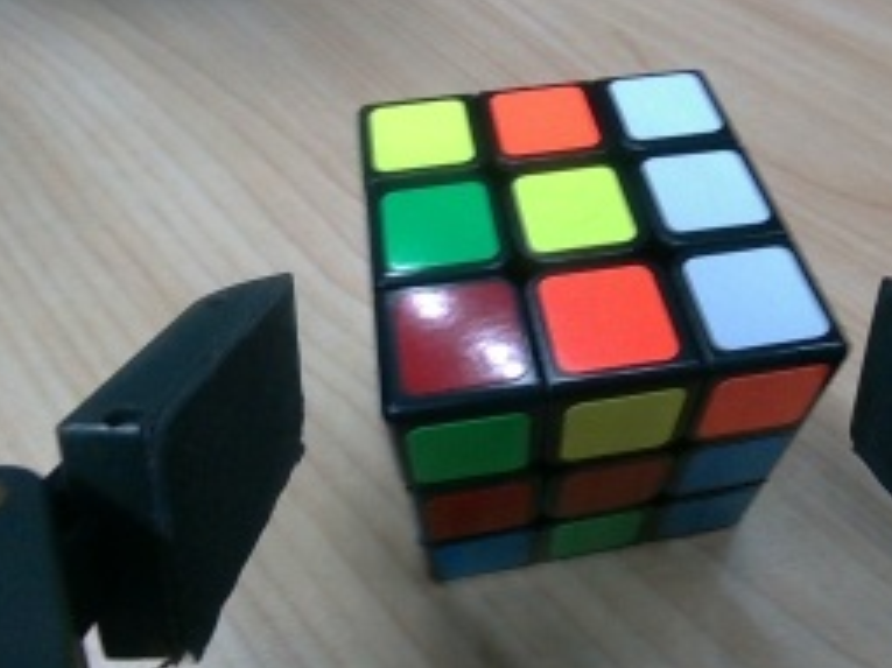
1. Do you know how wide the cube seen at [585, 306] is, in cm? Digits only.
5.1
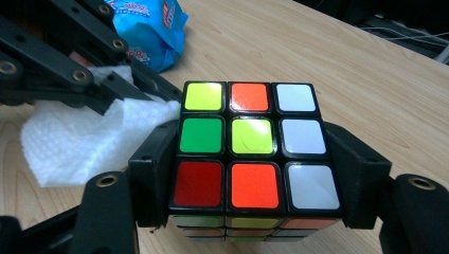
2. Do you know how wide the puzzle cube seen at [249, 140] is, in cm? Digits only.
5.6
